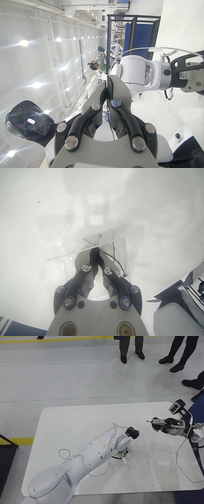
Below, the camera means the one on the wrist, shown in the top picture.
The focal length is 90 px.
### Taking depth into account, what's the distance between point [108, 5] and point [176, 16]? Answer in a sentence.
They're about 529.7 cm apart.

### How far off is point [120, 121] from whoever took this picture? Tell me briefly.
8.2 cm or so.

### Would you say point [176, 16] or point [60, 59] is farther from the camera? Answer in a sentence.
That would be point [60, 59].

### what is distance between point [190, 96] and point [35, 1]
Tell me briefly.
Around 452.2 cm, point to point.

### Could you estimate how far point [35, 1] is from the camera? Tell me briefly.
Close to 274.8 cm.

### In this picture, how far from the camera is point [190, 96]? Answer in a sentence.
Point [190, 96] sits about 32.7 cm away.

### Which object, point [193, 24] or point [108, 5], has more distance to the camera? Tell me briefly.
point [108, 5]

